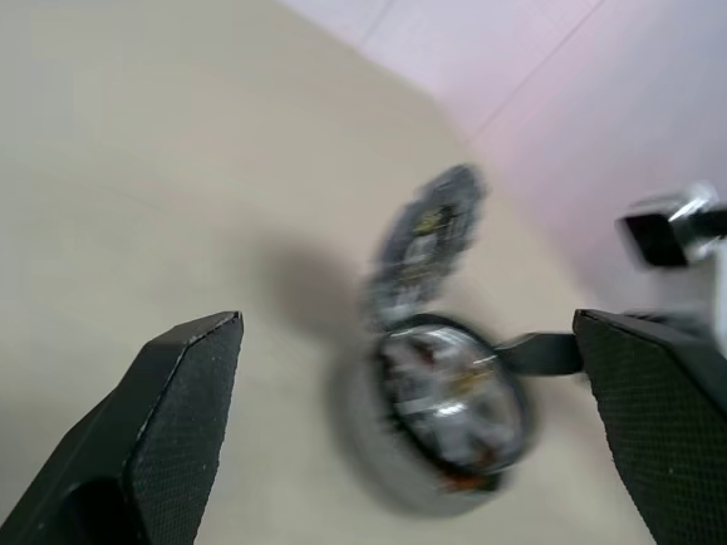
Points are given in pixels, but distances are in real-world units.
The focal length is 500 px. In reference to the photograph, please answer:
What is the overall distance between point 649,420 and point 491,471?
0.149 metres

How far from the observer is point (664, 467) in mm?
73

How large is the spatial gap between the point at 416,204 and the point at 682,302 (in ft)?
0.603

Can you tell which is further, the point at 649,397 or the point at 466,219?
the point at 466,219

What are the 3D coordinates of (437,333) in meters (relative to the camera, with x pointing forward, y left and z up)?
(0.254, -0.038, -0.031)

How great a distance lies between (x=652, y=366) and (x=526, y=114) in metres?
0.902

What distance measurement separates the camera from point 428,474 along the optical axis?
0.196m

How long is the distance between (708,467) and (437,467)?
144 millimetres

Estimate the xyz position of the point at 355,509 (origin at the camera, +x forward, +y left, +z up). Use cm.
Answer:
(20.1, 0.3, -9.8)

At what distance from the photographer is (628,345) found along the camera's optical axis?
8.4 cm

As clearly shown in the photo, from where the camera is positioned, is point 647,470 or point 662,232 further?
point 662,232

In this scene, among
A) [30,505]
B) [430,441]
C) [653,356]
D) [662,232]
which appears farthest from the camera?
[662,232]

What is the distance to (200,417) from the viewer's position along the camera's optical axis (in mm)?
77

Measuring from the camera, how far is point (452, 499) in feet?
0.659

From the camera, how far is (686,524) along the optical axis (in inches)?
2.70

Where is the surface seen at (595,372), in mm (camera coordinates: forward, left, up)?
(96, -45, -19)

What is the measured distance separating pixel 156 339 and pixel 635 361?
0.078m

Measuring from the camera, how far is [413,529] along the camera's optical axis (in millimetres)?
216

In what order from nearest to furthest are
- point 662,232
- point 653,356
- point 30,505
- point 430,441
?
point 30,505
point 653,356
point 430,441
point 662,232

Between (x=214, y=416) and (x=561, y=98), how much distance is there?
951 millimetres

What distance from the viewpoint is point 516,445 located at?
0.232 m

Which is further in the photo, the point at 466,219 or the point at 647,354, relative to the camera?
the point at 466,219

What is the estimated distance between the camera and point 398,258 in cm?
22.7
